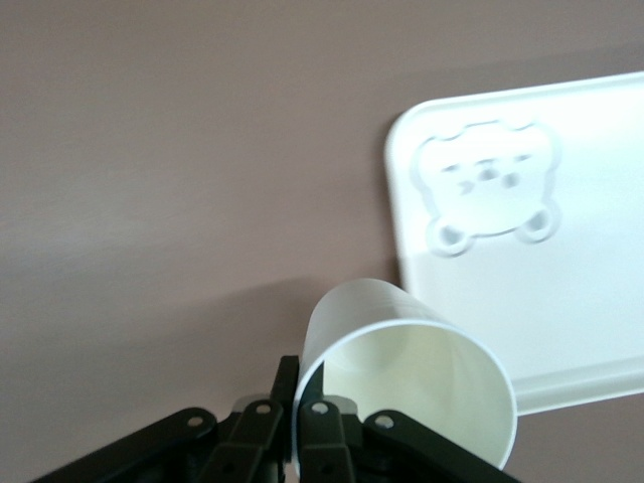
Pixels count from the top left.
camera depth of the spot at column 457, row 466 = 9.4 centimetres.
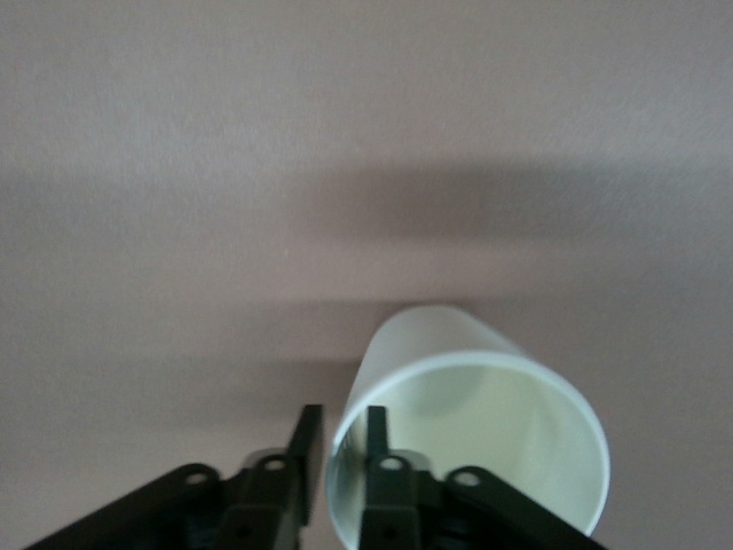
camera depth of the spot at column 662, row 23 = 16.8 centimetres.
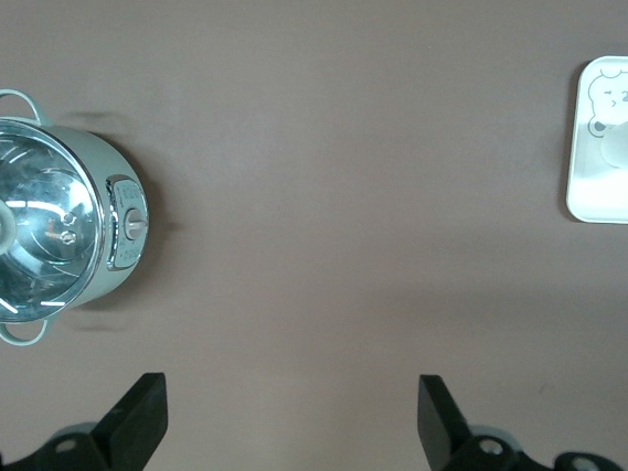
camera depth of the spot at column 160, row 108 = 60.7 centimetres.
